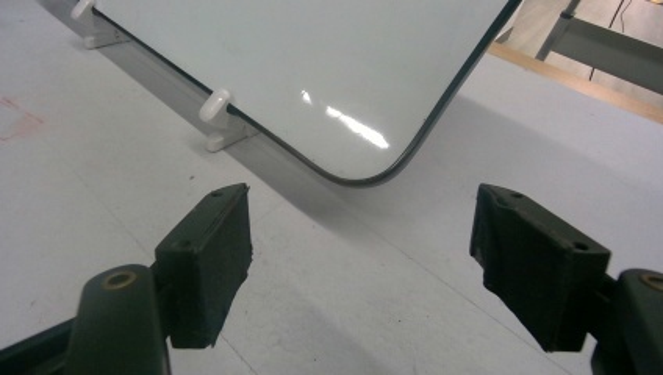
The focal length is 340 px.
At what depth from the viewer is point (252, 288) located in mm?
159

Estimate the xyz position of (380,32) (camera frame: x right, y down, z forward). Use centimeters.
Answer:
(2.6, -8.2, 17.8)

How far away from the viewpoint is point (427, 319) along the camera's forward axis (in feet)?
0.519

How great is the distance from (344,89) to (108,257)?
143 millimetres

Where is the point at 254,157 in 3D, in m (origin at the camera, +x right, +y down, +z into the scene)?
(-0.049, -0.019, 0.218)

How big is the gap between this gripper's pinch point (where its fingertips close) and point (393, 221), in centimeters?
8.9

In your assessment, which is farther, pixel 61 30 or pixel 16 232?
pixel 61 30

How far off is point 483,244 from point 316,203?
11.6 centimetres

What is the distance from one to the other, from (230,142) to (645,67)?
1.470 meters

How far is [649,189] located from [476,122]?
0.431ft

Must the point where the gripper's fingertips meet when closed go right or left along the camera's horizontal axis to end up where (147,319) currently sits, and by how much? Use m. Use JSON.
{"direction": "left", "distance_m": 0.038}

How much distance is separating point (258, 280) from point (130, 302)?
0.107 metres

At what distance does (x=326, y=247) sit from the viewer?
7.04 inches

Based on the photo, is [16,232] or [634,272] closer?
[634,272]

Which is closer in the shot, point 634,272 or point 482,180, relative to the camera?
point 634,272

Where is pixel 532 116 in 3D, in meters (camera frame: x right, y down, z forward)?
(0.178, -0.062, 0.298)

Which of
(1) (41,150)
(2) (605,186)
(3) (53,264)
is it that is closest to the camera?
(3) (53,264)

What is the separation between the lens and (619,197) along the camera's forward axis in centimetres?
23.9

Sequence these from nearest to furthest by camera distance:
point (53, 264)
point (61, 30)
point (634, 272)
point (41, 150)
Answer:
point (634, 272) < point (53, 264) < point (41, 150) < point (61, 30)

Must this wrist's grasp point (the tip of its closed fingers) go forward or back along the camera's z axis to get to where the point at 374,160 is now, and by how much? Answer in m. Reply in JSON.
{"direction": "forward", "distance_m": 0.055}

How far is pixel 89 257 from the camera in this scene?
160mm

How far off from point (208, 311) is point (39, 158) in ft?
0.645

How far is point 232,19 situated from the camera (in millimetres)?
214

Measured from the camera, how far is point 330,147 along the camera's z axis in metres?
0.177

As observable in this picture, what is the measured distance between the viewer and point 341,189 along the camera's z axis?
20.8 centimetres

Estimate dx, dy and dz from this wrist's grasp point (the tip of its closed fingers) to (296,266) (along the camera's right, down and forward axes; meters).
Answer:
(-0.026, 0.033, 0.057)

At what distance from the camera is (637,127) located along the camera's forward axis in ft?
1.015
